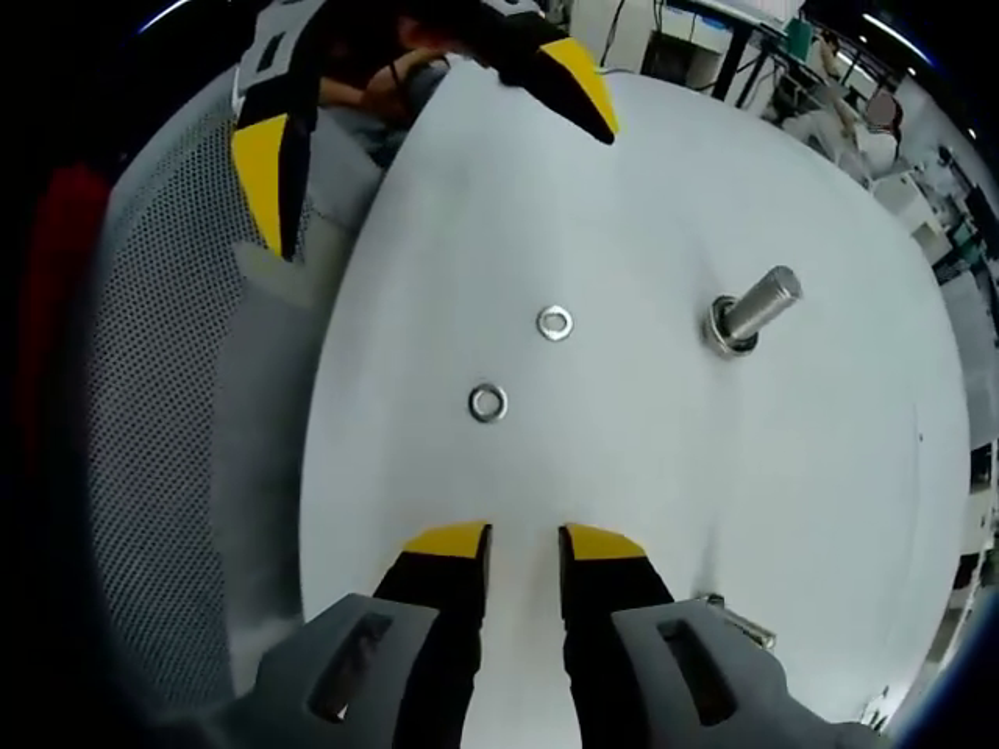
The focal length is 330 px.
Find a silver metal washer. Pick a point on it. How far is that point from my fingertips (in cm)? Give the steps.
Where the fingertips would meet: pixel (520, 533), depth ≈ 12.5 cm
Silver metal washer: pixel (487, 398), depth ≈ 16.1 cm
Ahead = object depth - fingertip depth = 16.1 - 12.5 = 3.6 cm
Right of the fingertips ≈ -1.5 cm
Down from the fingertips ≈ -5.4 cm
Distance = √(ahead² + right² + down²) = √(3.6² + (-1.5)² + (-5.4)²) = 6.7 cm
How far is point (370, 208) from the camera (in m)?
0.20
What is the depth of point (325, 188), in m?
0.18
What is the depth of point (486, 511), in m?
0.15
